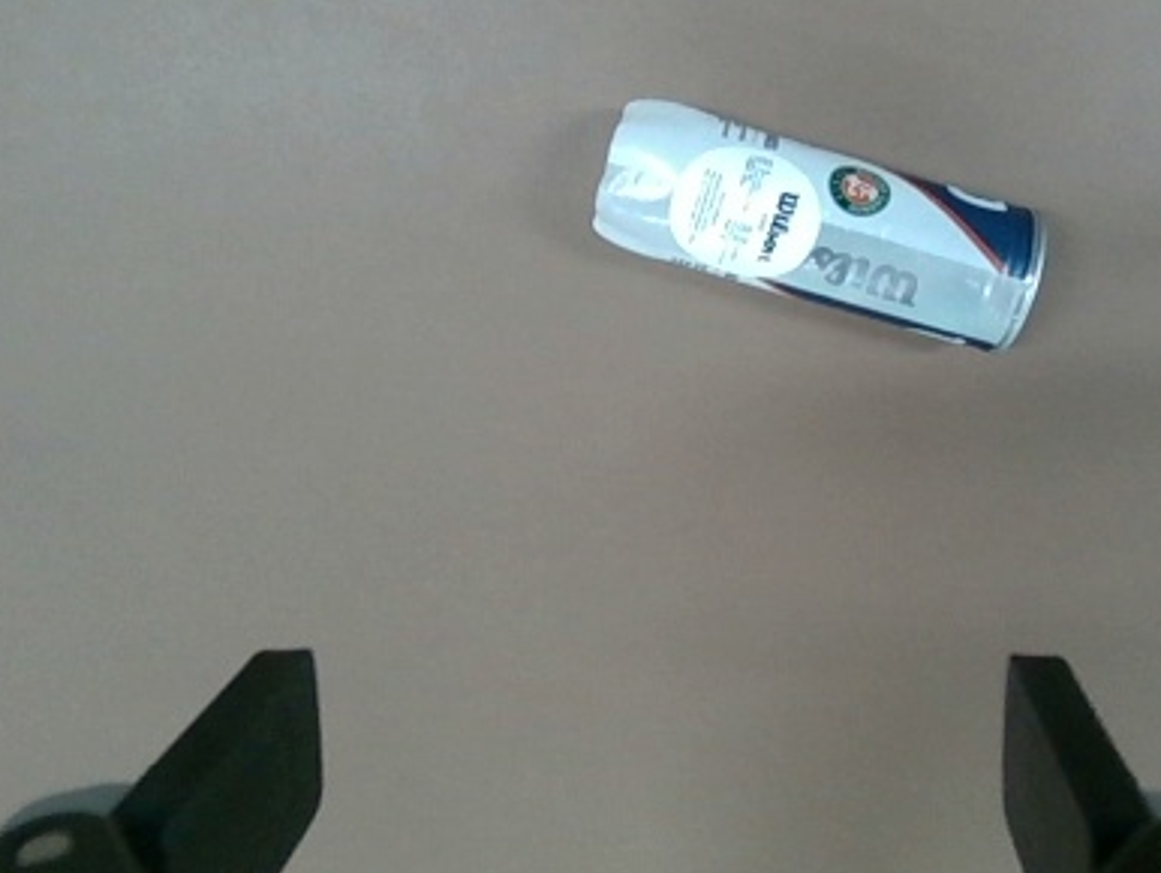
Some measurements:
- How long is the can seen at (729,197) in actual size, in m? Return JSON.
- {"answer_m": 0.212}
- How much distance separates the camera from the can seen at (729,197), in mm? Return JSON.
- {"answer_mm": 545}
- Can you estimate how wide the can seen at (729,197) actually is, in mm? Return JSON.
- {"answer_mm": 71}
